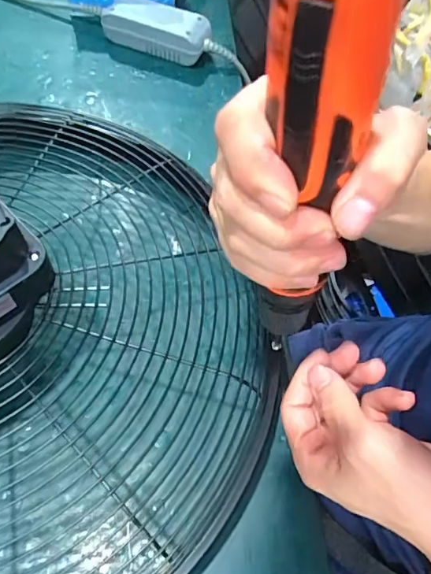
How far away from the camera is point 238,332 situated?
369 millimetres

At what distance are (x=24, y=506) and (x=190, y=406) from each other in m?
0.13

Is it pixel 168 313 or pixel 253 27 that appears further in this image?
pixel 253 27

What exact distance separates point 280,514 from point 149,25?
51.7 centimetres

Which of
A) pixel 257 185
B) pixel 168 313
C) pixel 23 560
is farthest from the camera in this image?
pixel 168 313

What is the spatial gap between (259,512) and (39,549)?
0.473ft

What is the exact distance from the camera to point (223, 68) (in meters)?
0.54

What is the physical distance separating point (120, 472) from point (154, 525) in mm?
42

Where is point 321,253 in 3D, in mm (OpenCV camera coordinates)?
(47, -15, 204)

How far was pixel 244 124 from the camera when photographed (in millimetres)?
175

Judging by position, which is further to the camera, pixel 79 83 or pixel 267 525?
pixel 79 83

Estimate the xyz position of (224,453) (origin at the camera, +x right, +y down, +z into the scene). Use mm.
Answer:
(6, 120, 327)

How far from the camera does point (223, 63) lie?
1.780 feet

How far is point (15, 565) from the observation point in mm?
278

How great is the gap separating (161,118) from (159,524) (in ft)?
1.30

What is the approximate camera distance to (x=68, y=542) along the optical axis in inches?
11.35

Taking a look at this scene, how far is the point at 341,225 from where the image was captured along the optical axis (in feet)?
0.63

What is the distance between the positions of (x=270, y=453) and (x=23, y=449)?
0.17m

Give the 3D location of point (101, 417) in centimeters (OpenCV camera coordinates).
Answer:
(-8.4, 9.6, 33.2)

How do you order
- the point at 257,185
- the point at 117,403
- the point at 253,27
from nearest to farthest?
the point at 257,185 → the point at 117,403 → the point at 253,27

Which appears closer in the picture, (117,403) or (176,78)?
(117,403)

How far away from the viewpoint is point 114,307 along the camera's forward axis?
0.38 metres

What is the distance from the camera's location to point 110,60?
0.55 meters
